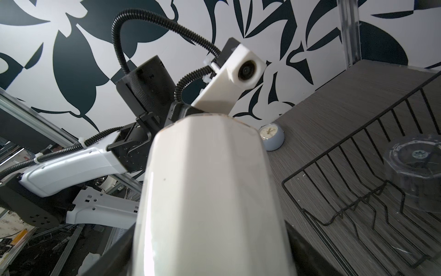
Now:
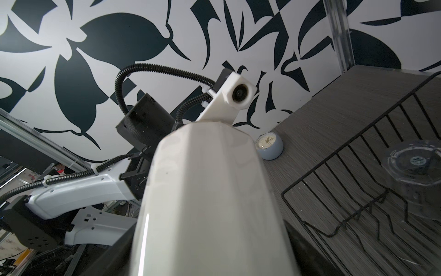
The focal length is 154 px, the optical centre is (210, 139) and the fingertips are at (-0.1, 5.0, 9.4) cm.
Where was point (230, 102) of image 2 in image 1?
[235, 80]
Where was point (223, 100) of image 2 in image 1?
[227, 77]
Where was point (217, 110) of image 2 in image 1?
[220, 89]
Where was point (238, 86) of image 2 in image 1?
[246, 62]
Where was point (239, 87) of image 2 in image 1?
[247, 64]
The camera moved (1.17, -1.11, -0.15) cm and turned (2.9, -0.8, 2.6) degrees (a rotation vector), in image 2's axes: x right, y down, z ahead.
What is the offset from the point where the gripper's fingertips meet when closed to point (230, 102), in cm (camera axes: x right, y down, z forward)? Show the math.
In image 1: (235, 80)
Lens distortion: small, but non-square pixels can throw off triangulation
Estimated depth ~ 17.9 cm
Right of the camera ~ 2.4 cm
Down from the camera ~ -4.1 cm
Offset = (right, down, depth) - fingertips = (2.4, -4.1, 17.9) - (-0.1, 5.0, 9.4) = (2.5, -9.1, 8.5) cm
Between the fingers? no
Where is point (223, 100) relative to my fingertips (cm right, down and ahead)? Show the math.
In image 1: (227, 77)
Lens distortion: small, but non-square pixels can throw off triangulation
Estimated depth ~ 18.4 cm
Right of the camera ~ 1.5 cm
Down from the camera ~ -4.4 cm
Offset = (right, down, depth) - fingertips = (1.5, -4.4, 18.4) - (-0.1, 5.0, 9.4) = (1.6, -9.4, 9.0) cm
Between the fingers? no
